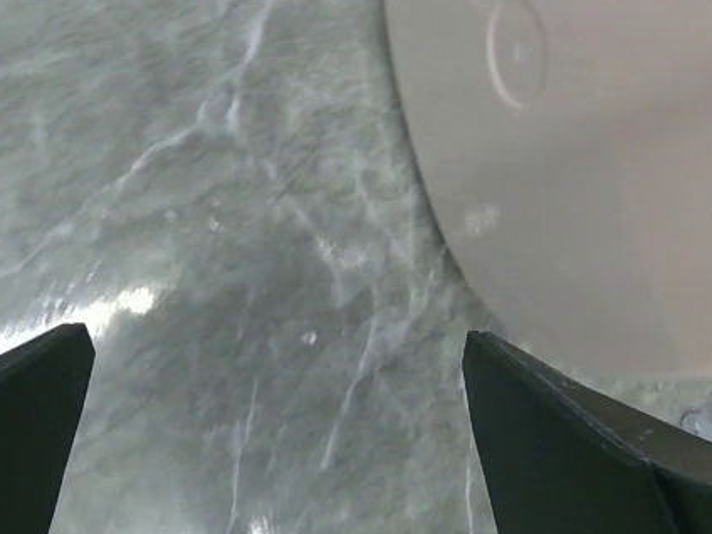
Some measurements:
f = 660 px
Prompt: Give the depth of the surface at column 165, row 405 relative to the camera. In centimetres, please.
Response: It's roughly 31.6cm from the lens.

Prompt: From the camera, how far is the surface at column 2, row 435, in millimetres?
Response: I'd estimate 102mm.

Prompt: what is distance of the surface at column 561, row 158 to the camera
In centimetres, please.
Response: It's roughly 21.6cm from the lens.

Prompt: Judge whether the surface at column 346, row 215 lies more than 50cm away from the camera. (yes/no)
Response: no

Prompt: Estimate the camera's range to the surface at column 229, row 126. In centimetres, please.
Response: The depth is 33.1cm.

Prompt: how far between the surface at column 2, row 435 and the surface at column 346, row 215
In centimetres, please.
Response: Roughly 25.3cm.

